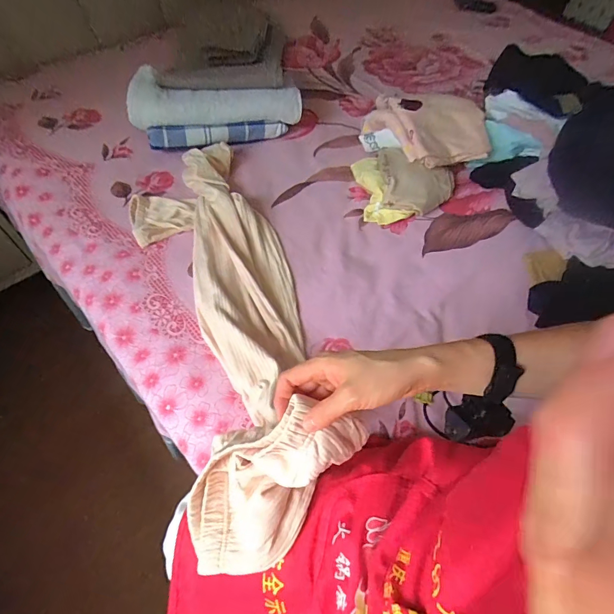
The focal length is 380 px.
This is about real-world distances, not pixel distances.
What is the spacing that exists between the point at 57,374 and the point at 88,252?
0.71 meters

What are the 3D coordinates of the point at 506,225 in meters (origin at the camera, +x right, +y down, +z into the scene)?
(0.416, -0.170, 0.798)

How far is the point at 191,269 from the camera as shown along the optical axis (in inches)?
26.89

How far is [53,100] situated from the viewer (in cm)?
93.5

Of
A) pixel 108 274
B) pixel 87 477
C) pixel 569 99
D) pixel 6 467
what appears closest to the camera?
pixel 108 274

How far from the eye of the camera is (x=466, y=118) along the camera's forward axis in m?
0.82

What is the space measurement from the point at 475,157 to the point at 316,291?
49.4 cm

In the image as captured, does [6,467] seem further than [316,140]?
Yes

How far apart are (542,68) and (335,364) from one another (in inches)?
39.10

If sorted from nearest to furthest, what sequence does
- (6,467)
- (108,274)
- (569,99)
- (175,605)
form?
(175,605), (108,274), (569,99), (6,467)

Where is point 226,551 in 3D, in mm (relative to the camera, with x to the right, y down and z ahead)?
(-90, 276, 430)

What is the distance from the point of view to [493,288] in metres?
0.70

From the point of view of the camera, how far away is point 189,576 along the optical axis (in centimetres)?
45.1

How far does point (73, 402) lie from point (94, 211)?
75.1 centimetres

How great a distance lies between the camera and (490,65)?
45.67 inches

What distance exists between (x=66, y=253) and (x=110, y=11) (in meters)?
0.82

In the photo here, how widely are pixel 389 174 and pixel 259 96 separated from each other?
35.2cm

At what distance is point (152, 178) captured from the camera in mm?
830

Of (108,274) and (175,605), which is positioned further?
(108,274)

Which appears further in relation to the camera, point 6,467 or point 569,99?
point 6,467

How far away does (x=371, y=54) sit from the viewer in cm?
118.7

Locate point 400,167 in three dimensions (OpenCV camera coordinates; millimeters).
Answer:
(196, -290, 797)

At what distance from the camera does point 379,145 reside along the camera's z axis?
2.863 feet
